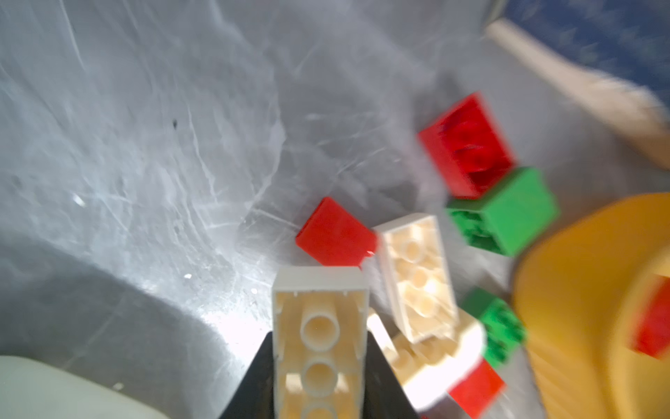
The scene depth at the oblong cream-white lego at x=320, y=301 is 0.066 m.
From where the picture was taken, pixel x=211, y=399 is about 0.143 m away.
Pixel x=276, y=17 is at a depth of 0.136 m.
From the viewpoint of this photo, pixel x=138, y=62 is 0.128 m away.
